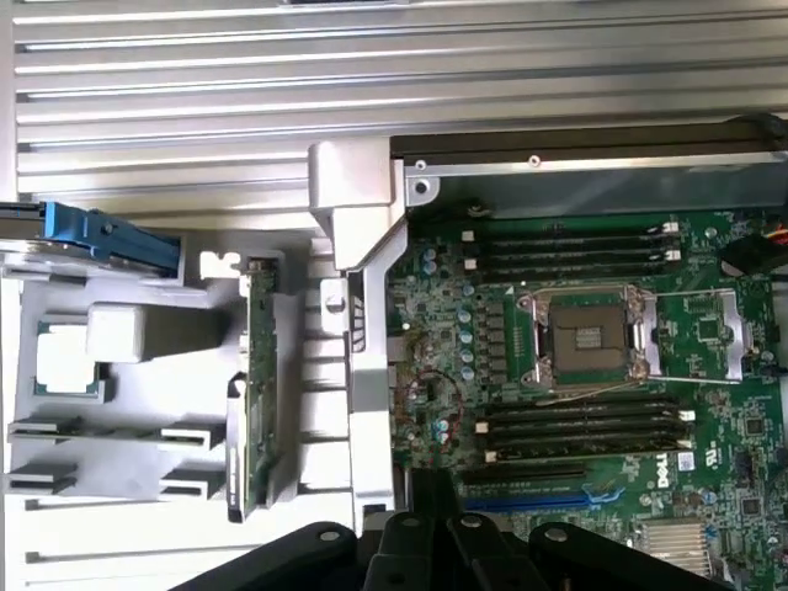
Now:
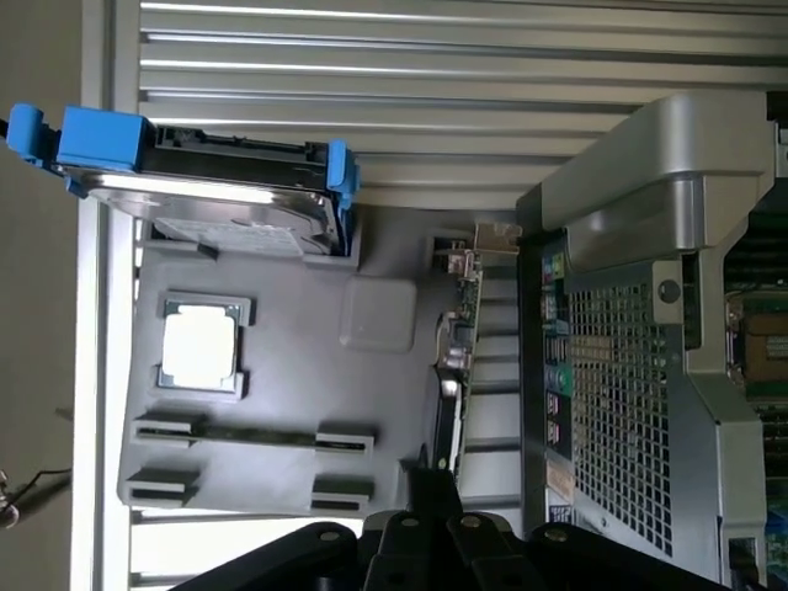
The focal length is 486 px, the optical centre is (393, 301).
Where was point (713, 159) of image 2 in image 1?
[346, 195]
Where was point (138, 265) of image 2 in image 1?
[21, 293]
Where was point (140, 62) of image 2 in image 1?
[18, 119]
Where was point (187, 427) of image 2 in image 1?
[54, 427]
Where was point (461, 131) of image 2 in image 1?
[295, 158]
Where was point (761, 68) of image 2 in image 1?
[579, 78]
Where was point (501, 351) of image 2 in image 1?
[329, 353]
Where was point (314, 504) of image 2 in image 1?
[166, 489]
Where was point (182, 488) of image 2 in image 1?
[52, 478]
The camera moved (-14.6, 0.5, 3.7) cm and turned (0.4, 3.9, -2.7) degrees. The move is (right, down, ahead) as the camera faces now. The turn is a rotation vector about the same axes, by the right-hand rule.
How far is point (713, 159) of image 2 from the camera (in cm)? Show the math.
Match in image 1: (346, 195)
Lens distortion: small
With the camera's turn undone = (346, 195) rotated by (-0.4, -3.9, 2.7) degrees = (317, 195)
Shift in x = 317 − 713 = -396 px
Pixels from centre = 317 − 393 = -76 px
Depth = (focal length × move right − pixels from centre × move ahead) ÷ shift = (486 × (-14.6) − (-76) × 3.7) ÷ (-396) = (-7095.6 − (-281.2)) ÷ (-396) = -6814.4 ÷ (-396) = 17.2 cm
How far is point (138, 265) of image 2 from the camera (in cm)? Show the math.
Match in image 1: (21, 293)
Lens distortion: small
With the camera's turn undone = (21, 293) rotated by (-0.4, -3.9, 2.7) degrees = (-34, 277)
Shift in x = -34 − 138 = -172 px
Pixels from centre = -34 − 393 = -427 px
Depth = (focal length × move right − pixels from centre × move ahead) ÷ shift = (486 × (-14.6) − (-427) × 3.7) ÷ (-172) = (-7095.6 − (-1579.9)) ÷ (-172) = -5515.7 ÷ (-172) = 32.1 cm
